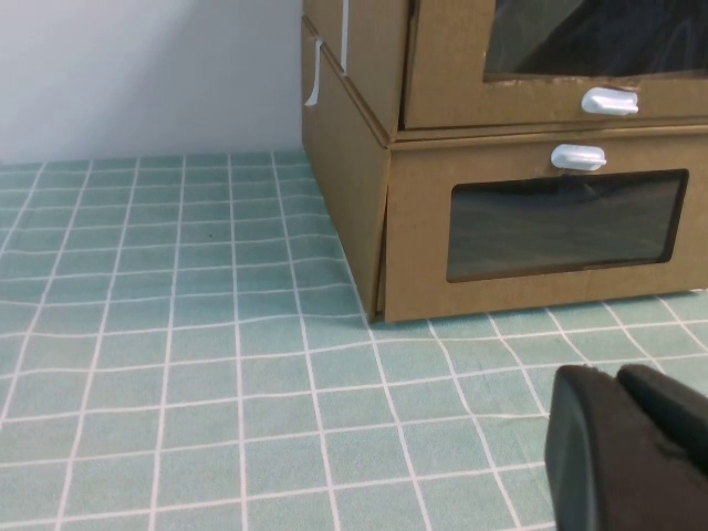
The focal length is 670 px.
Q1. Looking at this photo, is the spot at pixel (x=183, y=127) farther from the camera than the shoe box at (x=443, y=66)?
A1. yes

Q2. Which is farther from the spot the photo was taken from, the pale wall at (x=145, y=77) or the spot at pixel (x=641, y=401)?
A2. the pale wall at (x=145, y=77)

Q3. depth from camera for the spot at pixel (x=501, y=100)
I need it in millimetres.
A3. roughly 413 millimetres

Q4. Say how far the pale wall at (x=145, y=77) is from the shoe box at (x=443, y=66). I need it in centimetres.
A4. roughly 40.2 centimetres

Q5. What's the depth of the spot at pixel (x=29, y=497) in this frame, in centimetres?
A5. roughly 36.2 centimetres

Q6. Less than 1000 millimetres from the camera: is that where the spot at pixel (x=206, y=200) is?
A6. yes

